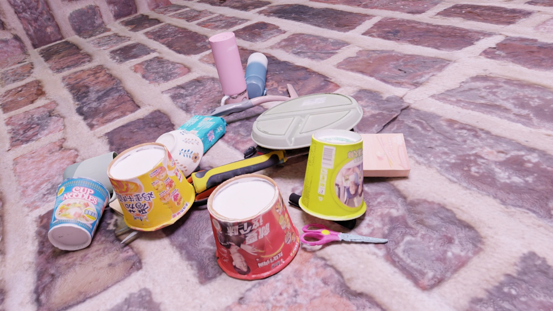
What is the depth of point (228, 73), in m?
0.983
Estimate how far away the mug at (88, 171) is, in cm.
83.0
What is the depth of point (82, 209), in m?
0.684
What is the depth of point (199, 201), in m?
0.754
